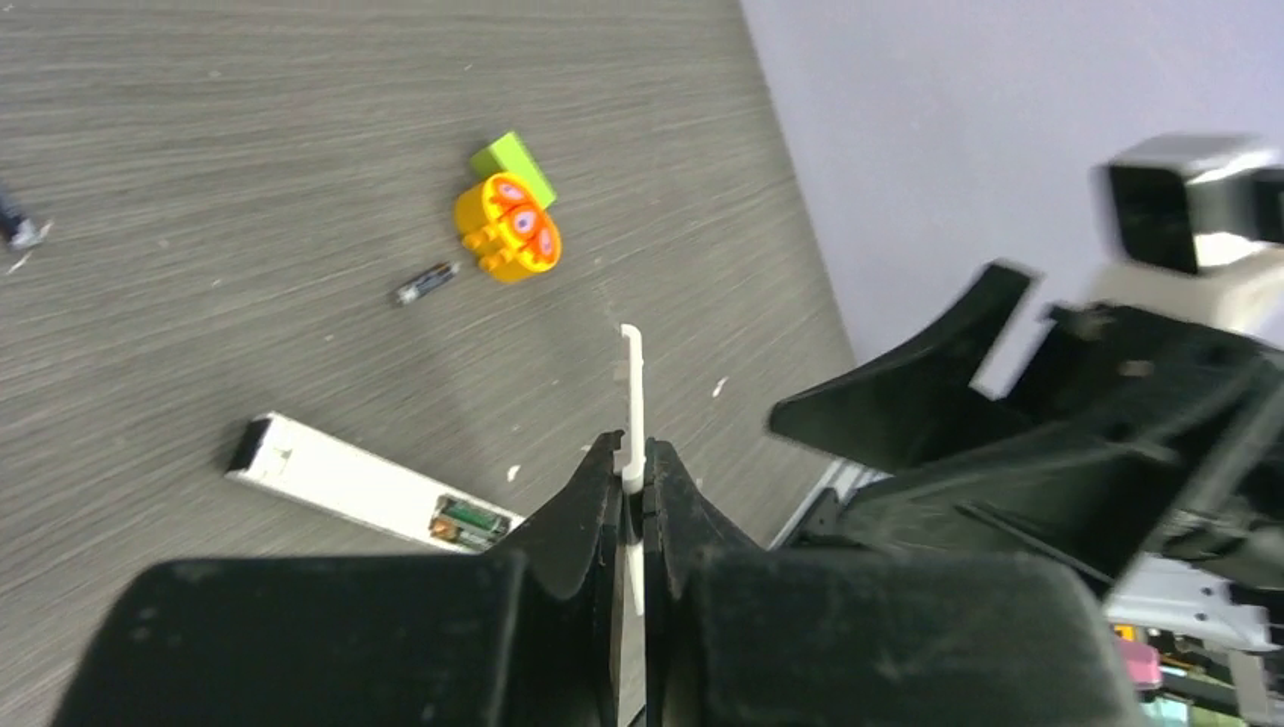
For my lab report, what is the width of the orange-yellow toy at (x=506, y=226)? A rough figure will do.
About 49 mm.
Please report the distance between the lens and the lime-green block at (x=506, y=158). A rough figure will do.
About 401 mm.
